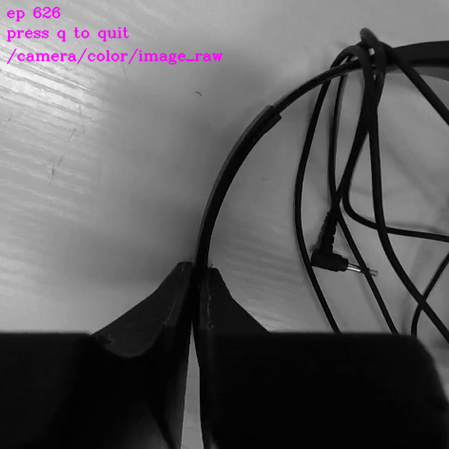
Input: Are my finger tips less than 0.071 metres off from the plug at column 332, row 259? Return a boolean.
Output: true
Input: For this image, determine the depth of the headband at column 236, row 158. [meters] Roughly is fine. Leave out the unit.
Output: 0.13
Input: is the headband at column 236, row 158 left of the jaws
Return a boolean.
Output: false
